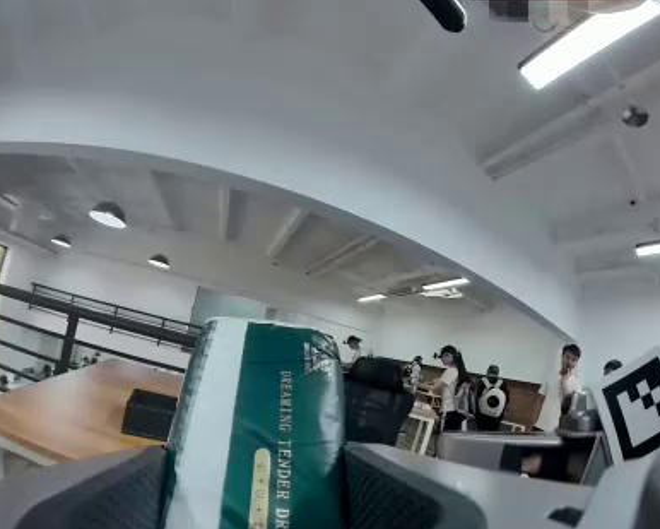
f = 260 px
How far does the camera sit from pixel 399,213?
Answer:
7.4 feet.
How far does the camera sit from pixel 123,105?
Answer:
5.0 feet.
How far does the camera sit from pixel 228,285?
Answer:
22.4 feet.
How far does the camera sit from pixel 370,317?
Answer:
27.2 feet.
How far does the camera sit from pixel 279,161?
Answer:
6.2 feet.
